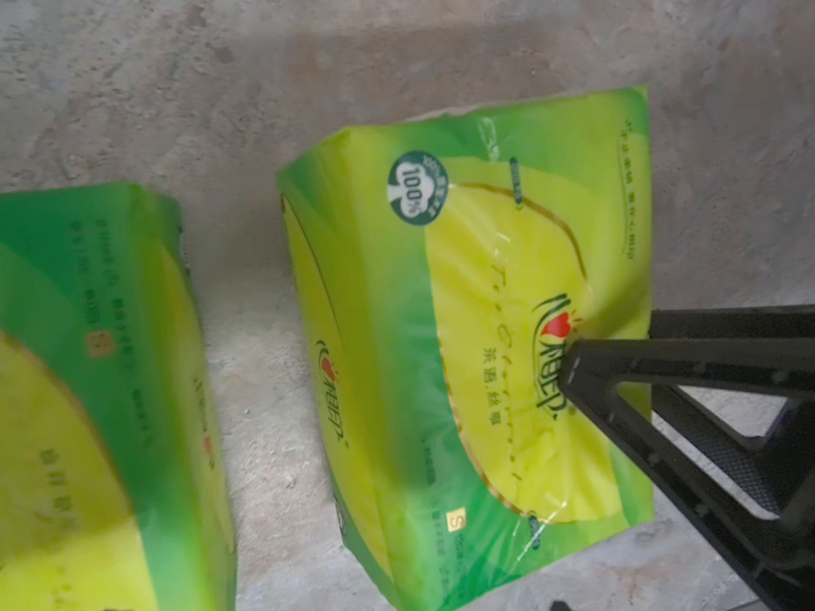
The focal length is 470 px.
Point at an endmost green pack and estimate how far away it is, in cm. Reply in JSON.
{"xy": [469, 228], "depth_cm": 12.2}
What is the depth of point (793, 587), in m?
0.109
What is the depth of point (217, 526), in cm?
15.0
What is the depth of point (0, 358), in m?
0.107
